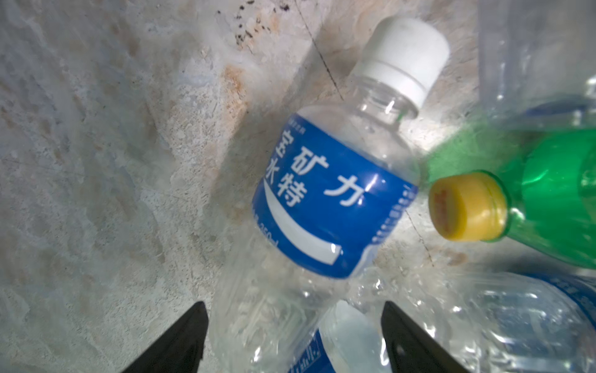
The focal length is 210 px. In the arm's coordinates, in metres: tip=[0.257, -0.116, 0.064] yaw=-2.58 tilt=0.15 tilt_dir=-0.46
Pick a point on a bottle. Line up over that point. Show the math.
Bottle: pixel (338, 187)
Where the gripper would land: (300, 237)
Offset right in the picture: about 0.017 m
Offset up in the picture: about 0.055 m
Picture right, in the arm's axes = (cos(yaw), sin(yaw)) = (cos(-2.58), sin(-2.58)) = (-0.846, -0.533)
Picture up, in the arm's axes = (-sin(yaw), cos(yaw)) = (0.533, -0.846)
Move = offset right * picture right + offset up * picture up = 0.017 * (-0.846, -0.533) + 0.055 * (0.533, -0.846) = (0.015, -0.056) m
Goal = tip + move = (0.257, -0.116) + (0.015, -0.056) = (0.272, -0.172) m
Distance to move = sqrt(0.015^2 + (-0.056)^2) = 0.058 m
Lined up before the move (within 0.02 m)? 0.058 >= 0.02, so no
